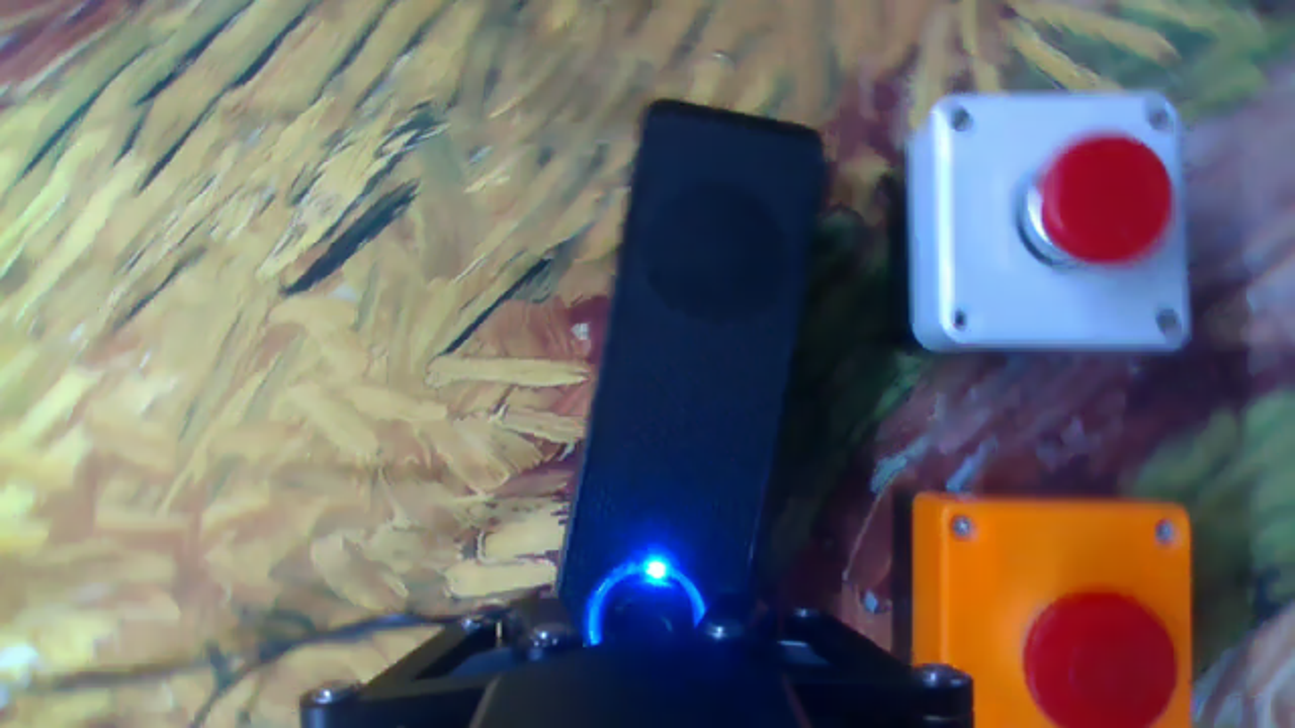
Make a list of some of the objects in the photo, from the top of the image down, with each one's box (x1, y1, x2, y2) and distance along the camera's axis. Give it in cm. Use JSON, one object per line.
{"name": "white box red button", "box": [906, 93, 1192, 352], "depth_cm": 24.9}
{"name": "black rectangular box", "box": [558, 101, 828, 623], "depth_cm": 26.9}
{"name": "orange box red button", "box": [911, 493, 1192, 728], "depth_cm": 24.2}

